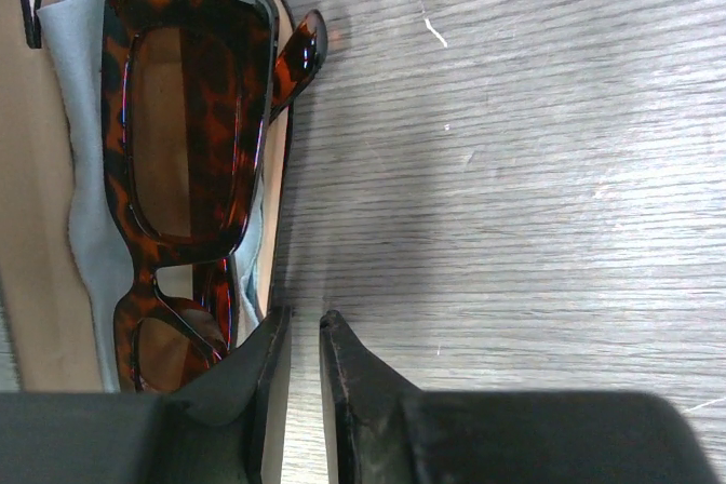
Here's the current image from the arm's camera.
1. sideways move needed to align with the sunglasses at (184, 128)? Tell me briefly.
My estimate is 1.2 in to the left.
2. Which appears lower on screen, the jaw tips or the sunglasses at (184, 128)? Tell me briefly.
In the image, the jaw tips appear lower than the sunglasses at (184, 128).
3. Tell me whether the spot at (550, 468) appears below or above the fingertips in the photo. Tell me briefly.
The spot at (550, 468) appears below the fingertips in the photo.
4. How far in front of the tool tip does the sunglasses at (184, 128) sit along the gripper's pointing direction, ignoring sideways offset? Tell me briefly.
1.0 in along the approach axis.
